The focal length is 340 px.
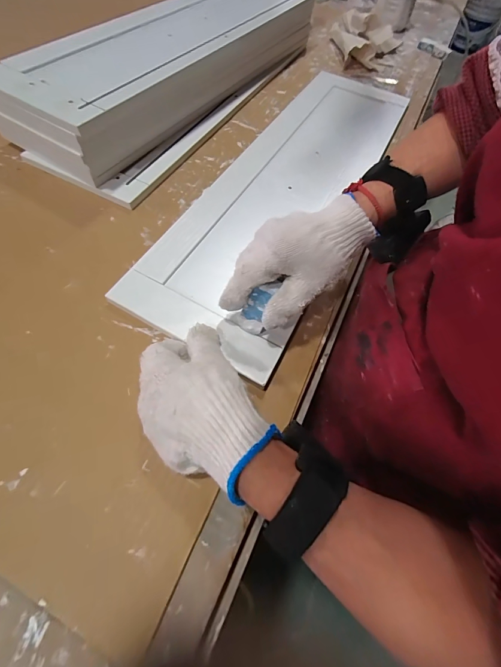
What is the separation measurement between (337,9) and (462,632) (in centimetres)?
118.7

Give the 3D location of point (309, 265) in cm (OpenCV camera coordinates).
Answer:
(4.8, -5.8, 26.6)

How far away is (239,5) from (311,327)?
2.084ft

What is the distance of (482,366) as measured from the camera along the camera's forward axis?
0.596 feet

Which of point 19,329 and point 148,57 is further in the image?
point 148,57

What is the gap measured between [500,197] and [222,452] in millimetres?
215

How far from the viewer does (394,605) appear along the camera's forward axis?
0.200 metres

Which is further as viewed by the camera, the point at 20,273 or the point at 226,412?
the point at 20,273

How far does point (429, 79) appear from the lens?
59.9cm

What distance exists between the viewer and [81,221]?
0.403 m

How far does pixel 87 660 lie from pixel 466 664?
216 mm

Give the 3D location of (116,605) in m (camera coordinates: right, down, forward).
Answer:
(-0.086, 0.168, 0.270)

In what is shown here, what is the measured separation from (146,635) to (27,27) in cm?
139.8

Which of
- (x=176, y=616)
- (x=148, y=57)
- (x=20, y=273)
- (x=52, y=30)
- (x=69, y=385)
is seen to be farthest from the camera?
(x=52, y=30)

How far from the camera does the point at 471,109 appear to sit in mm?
249

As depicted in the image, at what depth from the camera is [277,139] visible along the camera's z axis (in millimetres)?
470

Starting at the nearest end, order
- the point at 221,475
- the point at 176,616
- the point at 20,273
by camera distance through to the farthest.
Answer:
the point at 221,475, the point at 176,616, the point at 20,273

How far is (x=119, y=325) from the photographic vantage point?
1.136 feet

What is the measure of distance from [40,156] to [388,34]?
0.701 m

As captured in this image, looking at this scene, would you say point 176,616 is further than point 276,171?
No

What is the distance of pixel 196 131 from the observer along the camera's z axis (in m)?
0.469

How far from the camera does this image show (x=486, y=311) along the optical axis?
0.169 m

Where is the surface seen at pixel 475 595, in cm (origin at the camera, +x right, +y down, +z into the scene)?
(11.1, 12.3, 19.5)
